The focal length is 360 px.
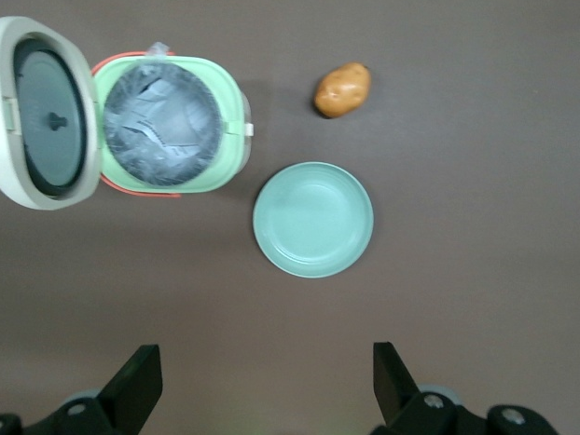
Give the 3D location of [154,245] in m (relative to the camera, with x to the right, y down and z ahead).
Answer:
(-0.238, 0.049, 0.630)

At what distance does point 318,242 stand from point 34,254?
19.76 inches

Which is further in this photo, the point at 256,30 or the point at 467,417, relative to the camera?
the point at 256,30

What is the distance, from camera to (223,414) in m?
0.692

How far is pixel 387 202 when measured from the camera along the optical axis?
0.613 m

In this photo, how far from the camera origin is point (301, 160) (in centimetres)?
60.1

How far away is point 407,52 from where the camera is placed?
567 millimetres

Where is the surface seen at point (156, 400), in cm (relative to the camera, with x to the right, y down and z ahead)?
(-5.0, 6.8, 13.3)

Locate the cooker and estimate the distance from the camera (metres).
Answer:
(169, 123), 0.424 metres

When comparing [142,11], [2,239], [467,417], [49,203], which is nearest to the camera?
[467,417]

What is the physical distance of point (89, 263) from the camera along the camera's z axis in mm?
637

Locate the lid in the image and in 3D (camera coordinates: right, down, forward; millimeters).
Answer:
(37, 111), at (-240, -101, 340)

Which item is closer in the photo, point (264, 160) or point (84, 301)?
point (264, 160)

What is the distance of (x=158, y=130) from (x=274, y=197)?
0.230 m

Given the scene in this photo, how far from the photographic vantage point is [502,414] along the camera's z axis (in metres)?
0.088

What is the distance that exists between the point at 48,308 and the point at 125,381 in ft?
2.224

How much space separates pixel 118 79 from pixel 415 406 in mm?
439

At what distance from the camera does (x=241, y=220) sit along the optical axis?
62.1cm

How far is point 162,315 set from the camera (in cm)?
65.4
